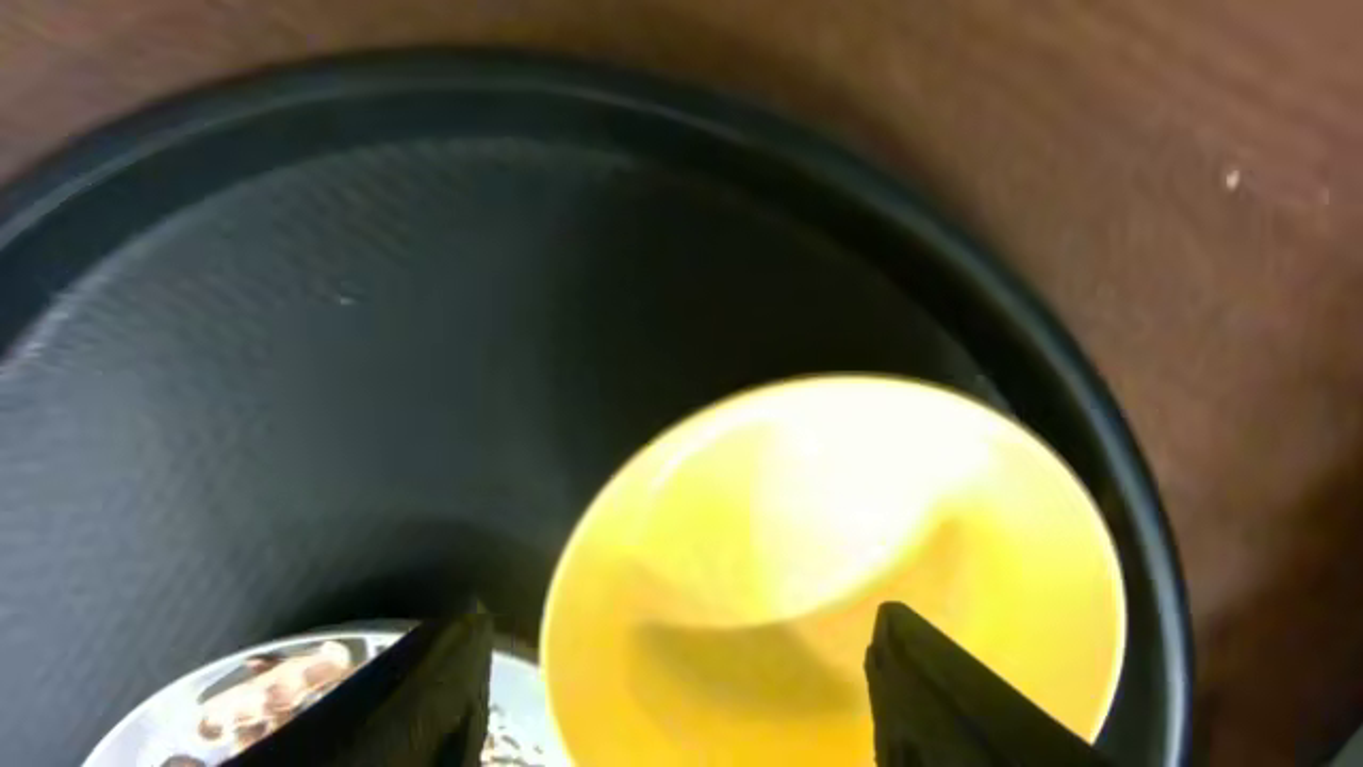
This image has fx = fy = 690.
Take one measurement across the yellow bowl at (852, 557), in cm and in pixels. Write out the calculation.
Real size ~ 11.7 cm
Edge pixels: (556, 569), (1119, 569)
Apparent size = 1119 - 556 = 563 px
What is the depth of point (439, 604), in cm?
19.2
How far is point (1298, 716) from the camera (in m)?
0.207
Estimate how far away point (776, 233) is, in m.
0.173
